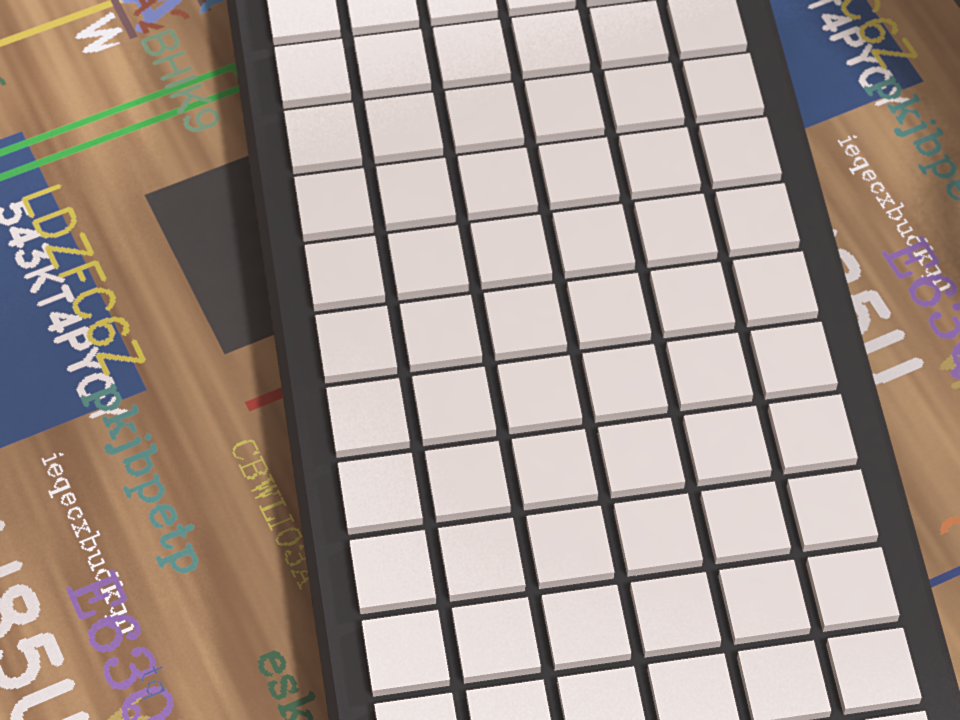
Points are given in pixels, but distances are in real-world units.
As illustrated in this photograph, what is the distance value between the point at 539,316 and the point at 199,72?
0.116m

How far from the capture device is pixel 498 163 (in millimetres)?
619

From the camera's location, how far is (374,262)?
1.982 ft

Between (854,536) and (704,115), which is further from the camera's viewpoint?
(704,115)

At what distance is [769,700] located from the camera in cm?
54.9

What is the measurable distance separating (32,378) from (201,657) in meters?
0.081

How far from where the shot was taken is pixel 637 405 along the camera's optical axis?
585 millimetres

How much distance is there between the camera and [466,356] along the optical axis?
1.941 feet

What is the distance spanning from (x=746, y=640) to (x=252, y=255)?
5.99 inches

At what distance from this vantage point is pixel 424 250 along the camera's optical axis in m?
0.606

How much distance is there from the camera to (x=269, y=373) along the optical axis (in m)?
0.609

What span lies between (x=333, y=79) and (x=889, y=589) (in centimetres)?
17.9

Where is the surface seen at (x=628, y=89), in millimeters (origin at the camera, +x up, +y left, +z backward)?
(64, -35, -630)

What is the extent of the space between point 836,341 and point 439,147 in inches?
4.03

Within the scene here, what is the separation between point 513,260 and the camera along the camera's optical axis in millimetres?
605

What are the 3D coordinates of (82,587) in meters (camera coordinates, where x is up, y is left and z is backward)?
(-0.049, 0.086, -0.580)

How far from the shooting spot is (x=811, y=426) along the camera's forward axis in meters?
0.583

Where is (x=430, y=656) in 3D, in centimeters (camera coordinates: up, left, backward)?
(-6.1, 1.0, -55.4)

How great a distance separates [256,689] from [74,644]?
4.1 centimetres
